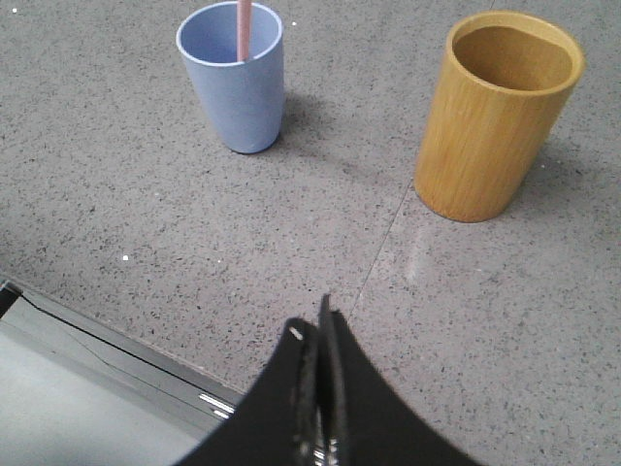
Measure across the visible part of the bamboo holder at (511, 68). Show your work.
Real size ≈ 7.7 cm
Opposite edges: (437, 86), (541, 144)
Size in the image = √((541 − 437)² + (144 − 86)²) = 119 px
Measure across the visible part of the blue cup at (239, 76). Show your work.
Real size ≈ 6.9 cm
Opposite edges: (190, 77), (282, 76)
Size in the image = √((282 − 190)² + (77 − 76)²) = 92 px
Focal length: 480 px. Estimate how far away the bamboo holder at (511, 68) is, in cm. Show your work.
Depth = focal length × real size ÷ size in the image = 480 × 7.7 ÷ 119 = 31.1 cm
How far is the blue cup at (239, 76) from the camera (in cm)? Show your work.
Depth = focal length × real size ÷ size in the image = 480 × 6.9 ÷ 92 = 36.0 cm
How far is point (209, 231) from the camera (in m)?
0.384
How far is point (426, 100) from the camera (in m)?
0.459
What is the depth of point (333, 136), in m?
0.438
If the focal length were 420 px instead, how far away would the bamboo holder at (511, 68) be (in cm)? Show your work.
Depth = focal length × real size ÷ size in the image = 420 × 7.7 ÷ 119 = 27.2 cm
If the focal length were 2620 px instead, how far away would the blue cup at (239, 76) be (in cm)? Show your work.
Depth = focal length × real size ÷ size in the image = 2620 × 6.9 ÷ 92 = 196.5 cm
